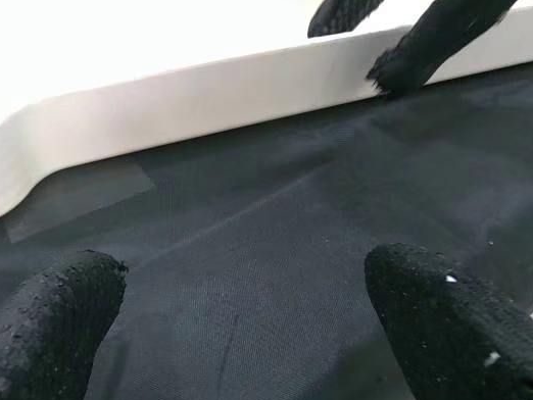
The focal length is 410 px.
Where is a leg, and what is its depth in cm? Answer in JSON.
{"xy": [467, 7], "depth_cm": 15.3}
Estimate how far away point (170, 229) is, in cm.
15.1
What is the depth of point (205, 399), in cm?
11.4
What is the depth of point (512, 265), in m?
0.155
